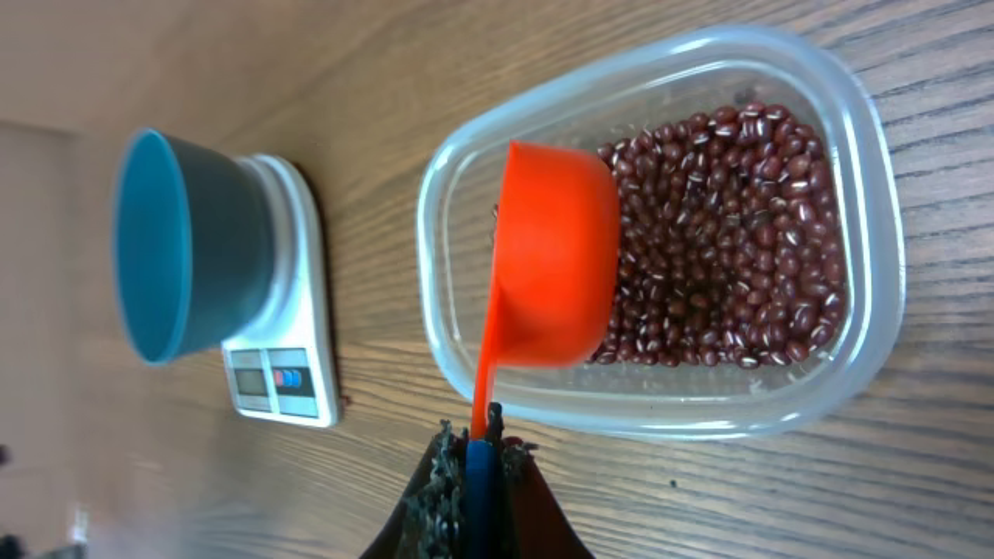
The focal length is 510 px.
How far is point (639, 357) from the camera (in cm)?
20.4
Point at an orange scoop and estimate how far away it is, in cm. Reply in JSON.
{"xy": [556, 233], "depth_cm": 13.2}
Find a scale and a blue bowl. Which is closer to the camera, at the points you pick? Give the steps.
Scale: pixel (277, 351), depth ≈ 40.5 cm
Blue bowl: pixel (194, 224), depth ≈ 30.6 cm
Compare the depths: 30.6 < 40.5
Closer: blue bowl
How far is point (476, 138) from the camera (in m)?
0.198
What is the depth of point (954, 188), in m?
0.161
